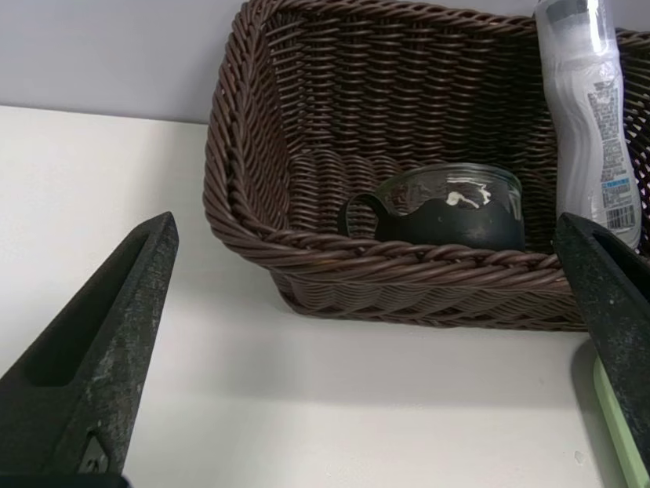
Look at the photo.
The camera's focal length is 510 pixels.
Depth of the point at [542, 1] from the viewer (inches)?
11.4 in.
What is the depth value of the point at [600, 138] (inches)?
10.8 in.
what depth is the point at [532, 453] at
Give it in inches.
9.9 in.
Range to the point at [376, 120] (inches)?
13.7 in.
